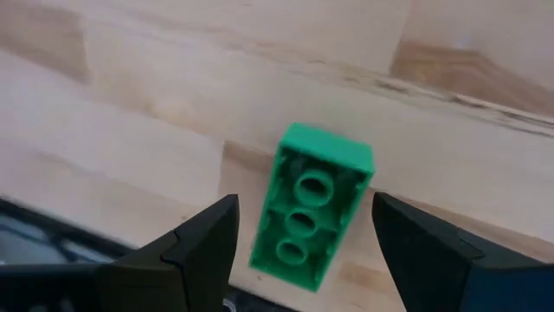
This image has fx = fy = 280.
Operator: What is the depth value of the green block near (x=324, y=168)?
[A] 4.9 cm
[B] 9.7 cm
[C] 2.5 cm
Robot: B
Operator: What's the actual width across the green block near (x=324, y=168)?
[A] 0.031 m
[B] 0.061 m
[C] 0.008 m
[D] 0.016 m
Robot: A
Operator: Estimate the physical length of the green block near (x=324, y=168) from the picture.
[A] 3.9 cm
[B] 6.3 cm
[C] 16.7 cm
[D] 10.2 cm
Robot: B
